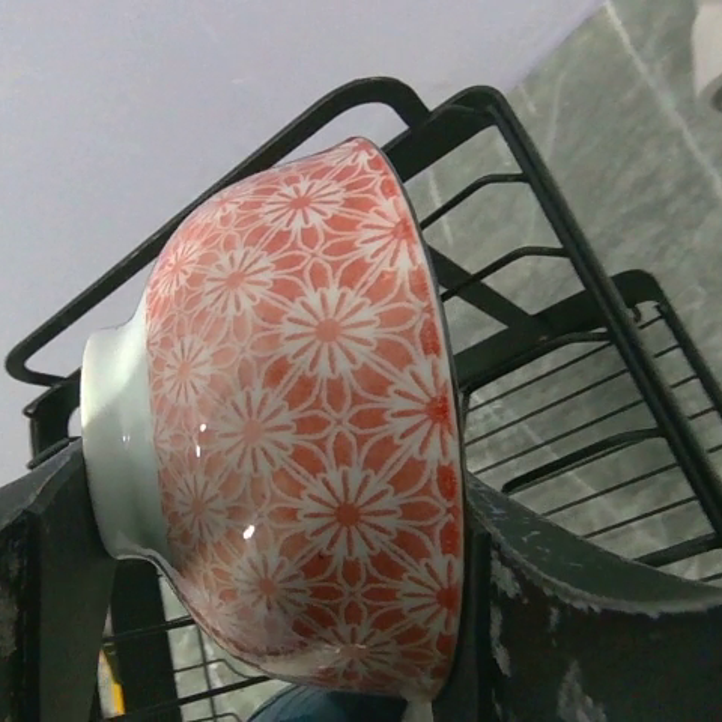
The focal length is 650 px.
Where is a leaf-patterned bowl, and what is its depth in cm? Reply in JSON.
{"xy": [268, 402], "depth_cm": 9.0}
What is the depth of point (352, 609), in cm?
9.3
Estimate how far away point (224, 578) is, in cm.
9.8
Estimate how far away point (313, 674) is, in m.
0.104
